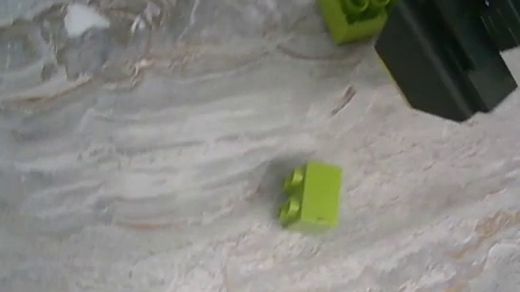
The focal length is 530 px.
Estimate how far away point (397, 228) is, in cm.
31.4
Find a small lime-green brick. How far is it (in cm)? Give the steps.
Position in the image: (310, 193)
Edges: (307, 229), (315, 162)
Size in pixels = √((315 - 307)² + (229 - 162)²) = 67 px
True size ≈ 3.4 cm
Depth = focal length × true size / size in pixels = 530 × 3.4 / 67 = 26.9 cm
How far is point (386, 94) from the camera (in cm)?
32.9
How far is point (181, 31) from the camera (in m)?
0.29
